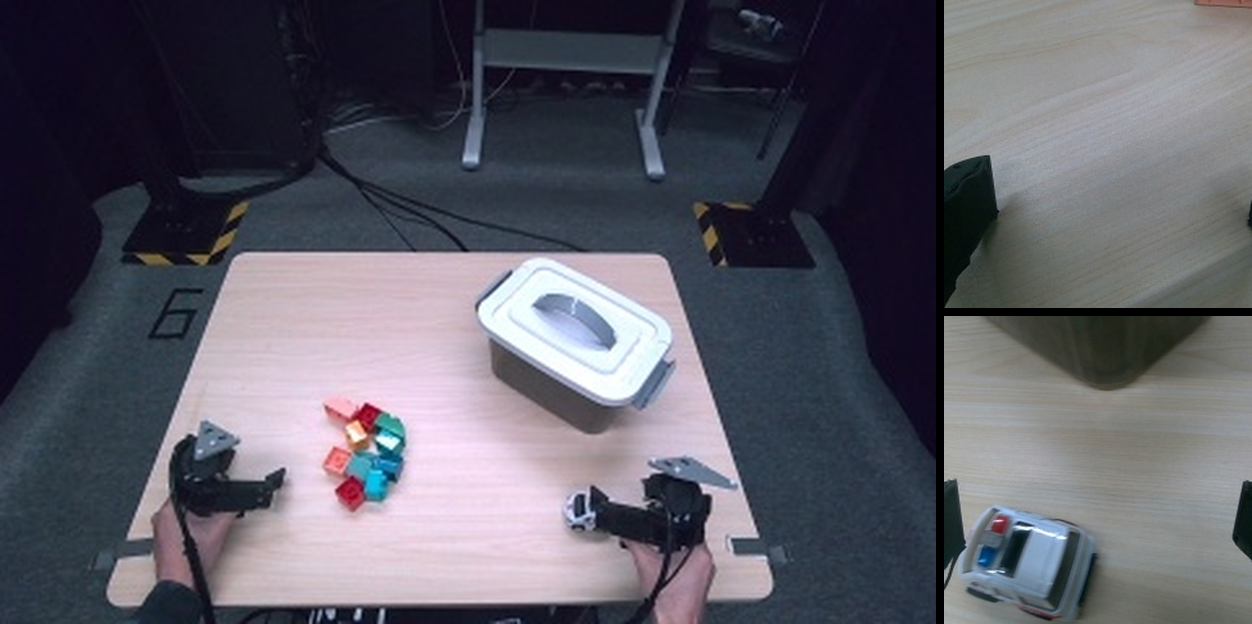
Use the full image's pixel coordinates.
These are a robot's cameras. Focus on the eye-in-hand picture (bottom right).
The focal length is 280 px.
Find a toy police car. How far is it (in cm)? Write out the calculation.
Location: (1029, 562)
Edge pixels: (1015, 603), (1042, 516)
Size in the image = √((1042 − 1015)² + (603 − 516)²) = 91 px
True size ≈ 3.6 cm
Distance = focal length × true size ÷ size in the image = 280 × 3.6 ÷ 91 = 11.1 cm
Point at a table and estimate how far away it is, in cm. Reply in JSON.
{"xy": [1159, 445], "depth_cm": 16.2}
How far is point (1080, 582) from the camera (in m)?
0.119
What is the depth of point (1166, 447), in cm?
16.0
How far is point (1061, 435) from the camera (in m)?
0.178
